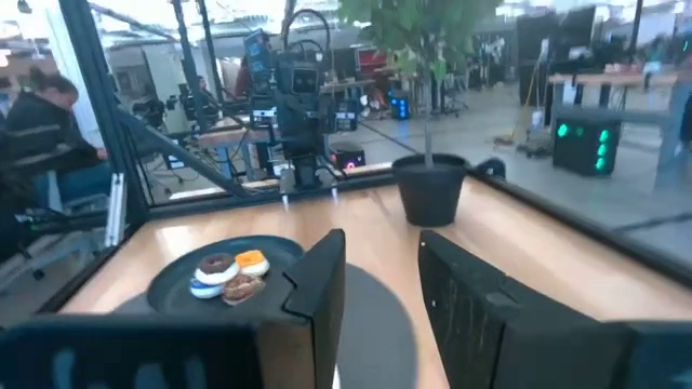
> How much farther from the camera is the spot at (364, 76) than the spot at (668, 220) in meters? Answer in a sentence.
Depth-wise, the spot at (364, 76) exceeds the spot at (668, 220) by 2.38 m.
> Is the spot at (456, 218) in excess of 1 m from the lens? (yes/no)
no
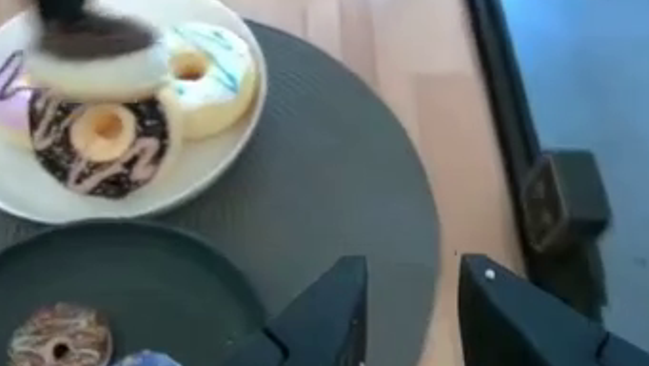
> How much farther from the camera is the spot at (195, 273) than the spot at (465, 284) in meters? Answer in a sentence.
Depth-wise, the spot at (195, 273) exceeds the spot at (465, 284) by 0.23 m.
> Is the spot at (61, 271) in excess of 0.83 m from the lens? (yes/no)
no
